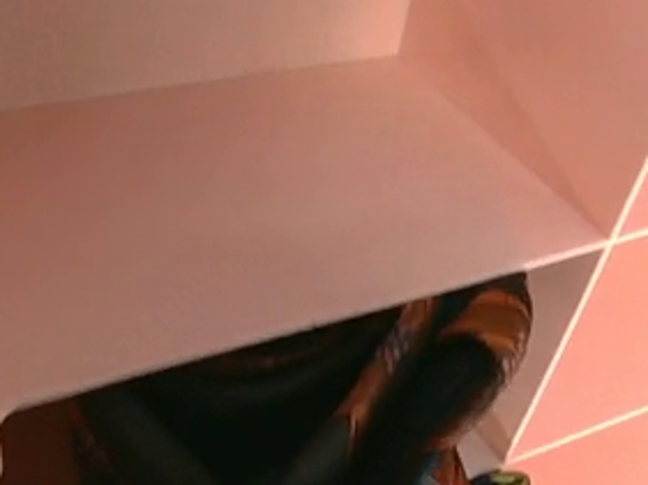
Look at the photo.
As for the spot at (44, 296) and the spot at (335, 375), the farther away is the spot at (335, 375).
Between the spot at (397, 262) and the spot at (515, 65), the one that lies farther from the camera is the spot at (515, 65).
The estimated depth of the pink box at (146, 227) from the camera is 13.8 cm.
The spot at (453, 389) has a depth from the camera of 13.9 cm.
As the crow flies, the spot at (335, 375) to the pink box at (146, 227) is 3.7 cm.
